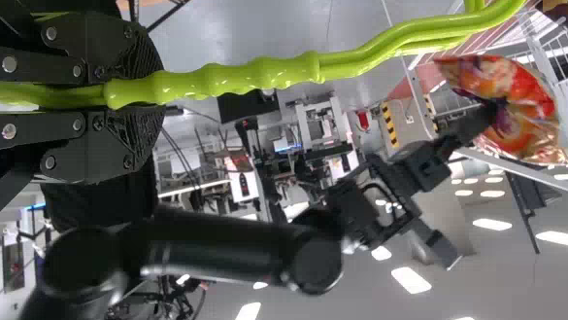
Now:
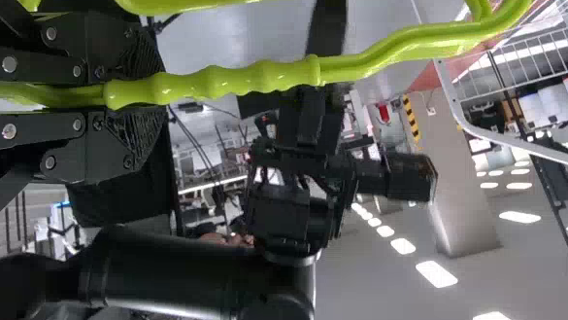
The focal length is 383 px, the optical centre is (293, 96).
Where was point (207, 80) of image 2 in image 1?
moved
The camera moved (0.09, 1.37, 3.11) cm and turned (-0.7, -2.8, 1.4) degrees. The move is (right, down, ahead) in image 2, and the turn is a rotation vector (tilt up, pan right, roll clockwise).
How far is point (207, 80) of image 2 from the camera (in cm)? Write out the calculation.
Same point in image 1: it moved, so can't triangulate
Depth by eye ≈ 16.9 cm
